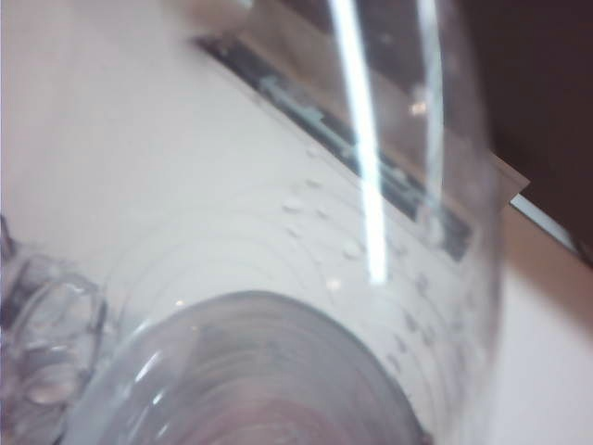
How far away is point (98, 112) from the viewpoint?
34.6 cm

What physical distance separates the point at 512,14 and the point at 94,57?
0.38 meters

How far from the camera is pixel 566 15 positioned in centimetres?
35.5

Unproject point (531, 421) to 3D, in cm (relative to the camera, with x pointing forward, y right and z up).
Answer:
(30.7, 16.7, -14.5)

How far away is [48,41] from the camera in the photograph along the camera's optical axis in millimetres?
378

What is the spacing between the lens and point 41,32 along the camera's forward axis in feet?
1.25

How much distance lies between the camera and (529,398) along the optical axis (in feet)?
1.05

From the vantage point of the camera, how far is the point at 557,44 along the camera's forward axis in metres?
0.37

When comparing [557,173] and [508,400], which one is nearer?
[508,400]

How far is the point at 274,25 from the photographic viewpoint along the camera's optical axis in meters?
0.50

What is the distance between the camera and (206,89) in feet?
1.37

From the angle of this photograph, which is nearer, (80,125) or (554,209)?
(80,125)

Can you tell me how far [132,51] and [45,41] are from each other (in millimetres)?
73

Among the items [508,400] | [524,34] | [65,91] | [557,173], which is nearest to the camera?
[508,400]

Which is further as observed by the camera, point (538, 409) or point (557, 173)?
point (557, 173)

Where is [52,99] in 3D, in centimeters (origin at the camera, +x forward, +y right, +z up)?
(33.4, -19.7, 9.6)

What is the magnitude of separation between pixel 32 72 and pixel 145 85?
0.09m

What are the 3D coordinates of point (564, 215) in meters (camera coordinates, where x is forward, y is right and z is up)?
(0.446, 0.277, 0.006)

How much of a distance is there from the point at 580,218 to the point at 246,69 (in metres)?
0.39

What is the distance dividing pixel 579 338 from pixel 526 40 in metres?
0.28

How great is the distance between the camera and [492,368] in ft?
1.06

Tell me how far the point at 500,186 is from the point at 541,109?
0.08 metres

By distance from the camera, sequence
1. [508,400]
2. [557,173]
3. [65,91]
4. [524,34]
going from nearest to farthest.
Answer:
1. [508,400]
2. [65,91]
3. [524,34]
4. [557,173]
